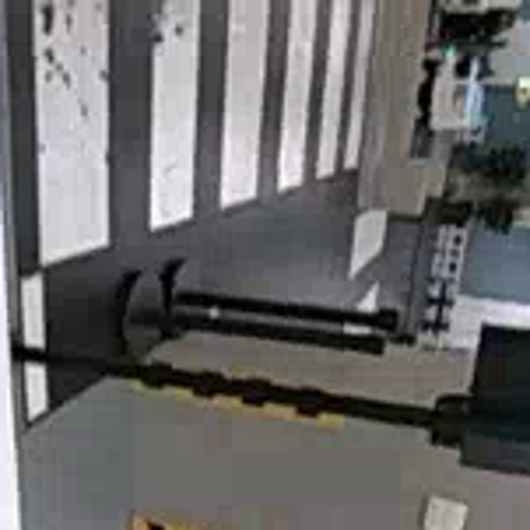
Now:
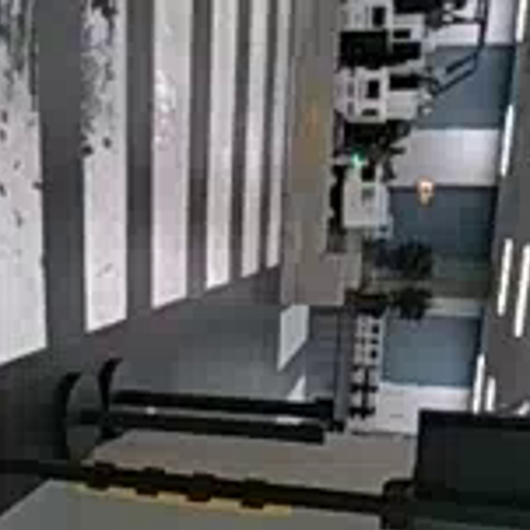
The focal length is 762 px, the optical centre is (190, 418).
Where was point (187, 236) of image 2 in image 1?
[261, 134]
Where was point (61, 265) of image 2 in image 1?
[126, 161]
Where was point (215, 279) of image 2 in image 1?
[288, 180]
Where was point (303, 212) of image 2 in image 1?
[388, 111]
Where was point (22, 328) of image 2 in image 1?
[85, 224]
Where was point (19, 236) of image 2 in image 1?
[83, 130]
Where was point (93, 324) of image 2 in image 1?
[157, 223]
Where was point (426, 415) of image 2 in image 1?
[489, 332]
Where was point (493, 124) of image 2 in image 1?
out of view
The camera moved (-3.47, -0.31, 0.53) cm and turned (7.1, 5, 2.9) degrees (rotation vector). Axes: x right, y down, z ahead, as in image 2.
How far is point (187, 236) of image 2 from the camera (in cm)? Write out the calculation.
Match in image 1: (261, 134)
Lens distortion: small
With the camera's turn undone = (261, 134) rotated by (-7.1, -5, -2.9) degrees = (181, 237)
Disparity in x = 181 - 187 = -6 px, too small to triangulate
Depth by eye: about 391.4 cm
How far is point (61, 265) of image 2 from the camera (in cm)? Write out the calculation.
Match in image 1: (126, 161)
Lens distortion: small
With the camera's turn undone = (126, 161) rotated by (-7.1, -5, -2.9) degrees = (51, 265)
Disparity in x = 51 - 61 = -10 px
Pixels from centre = 51 - 190 = -139 px
Depth = (focal length * move right - pixels from centre * move ahead) / disparity = (762 * (-3.47) - (-139) * 0.53) / (-10) = (-2644.14 - (-73.67)) / (-10) = -2570.47 / (-10) = 257.0 cm
